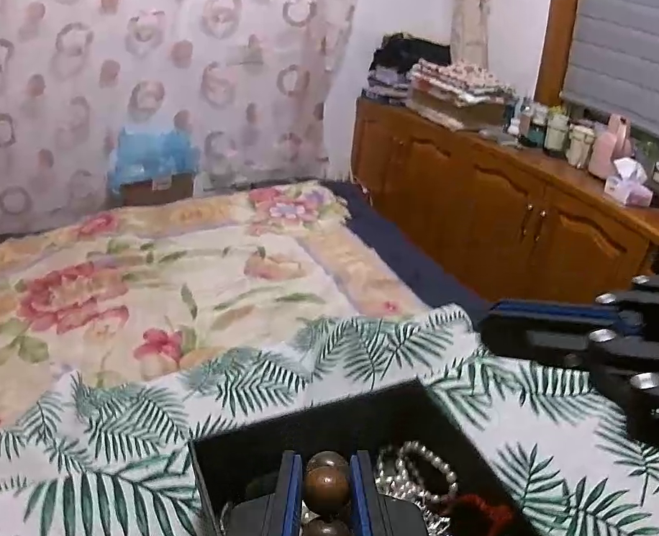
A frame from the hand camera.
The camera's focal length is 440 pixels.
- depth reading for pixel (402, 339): 572 millimeters
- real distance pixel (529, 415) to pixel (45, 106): 1928 millimeters
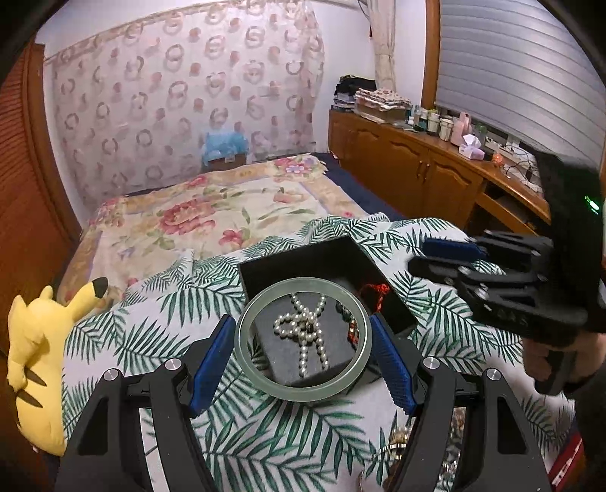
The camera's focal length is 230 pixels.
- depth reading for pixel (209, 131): 1593 millimeters
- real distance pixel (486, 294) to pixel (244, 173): 1266 millimeters
